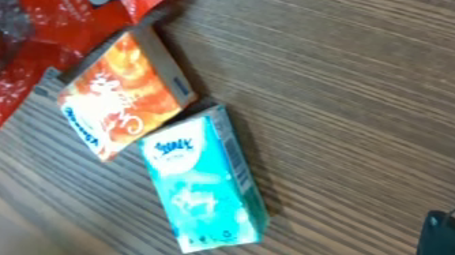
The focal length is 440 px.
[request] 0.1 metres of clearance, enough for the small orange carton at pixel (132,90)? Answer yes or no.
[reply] Yes.
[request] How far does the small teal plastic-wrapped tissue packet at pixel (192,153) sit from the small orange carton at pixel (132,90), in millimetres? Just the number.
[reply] 47
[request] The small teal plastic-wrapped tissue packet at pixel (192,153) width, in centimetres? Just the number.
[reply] 5.2
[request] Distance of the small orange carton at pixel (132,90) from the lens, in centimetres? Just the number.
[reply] 24.2
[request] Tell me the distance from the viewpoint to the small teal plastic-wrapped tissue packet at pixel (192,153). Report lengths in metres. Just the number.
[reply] 0.237
